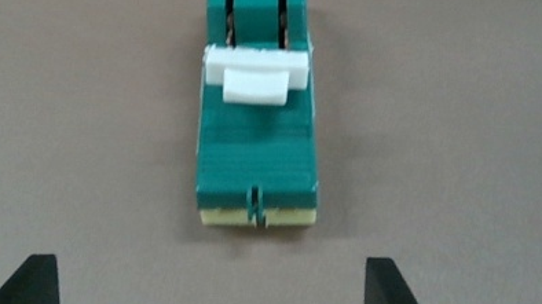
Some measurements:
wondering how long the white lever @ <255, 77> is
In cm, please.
Maybe 3.7 cm.
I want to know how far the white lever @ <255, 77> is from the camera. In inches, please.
The camera is 7.5 in from the white lever @ <255, 77>.
